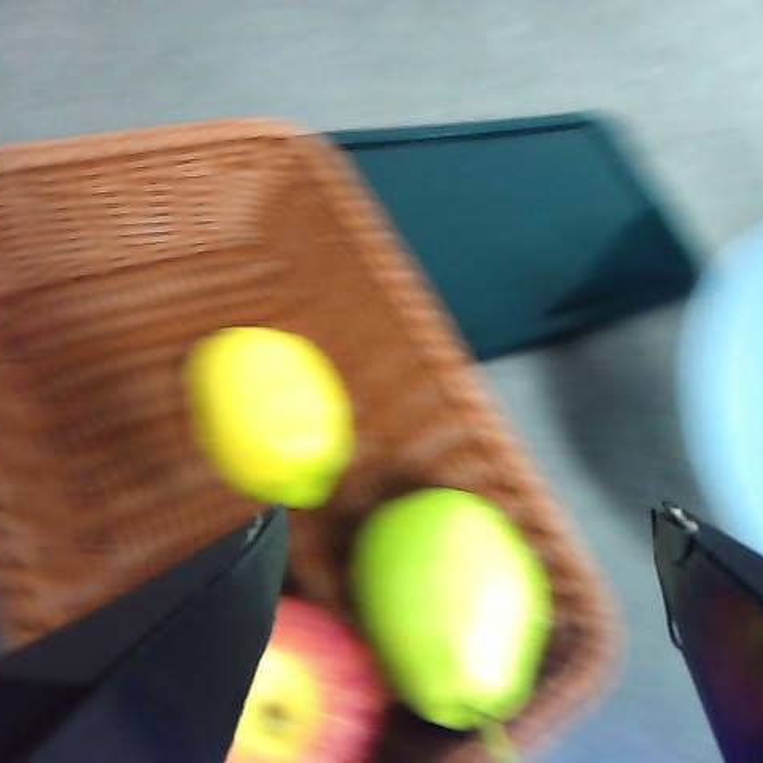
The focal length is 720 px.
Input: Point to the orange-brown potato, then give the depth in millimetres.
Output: No orange-brown potato in view, so I can't say.
Input: At which pixel can you see a brown wicker basket, and how far away, in millimetres?
Output: column 81, row 286, 328 mm
Input: Estimate how far the lemon at pixel column 272, row 414 sits to the left or right of the gripper tips. Answer in a sentence.
Output: Taken left-right from the claw, the lemon at pixel column 272, row 414 is located 78 mm to the left.
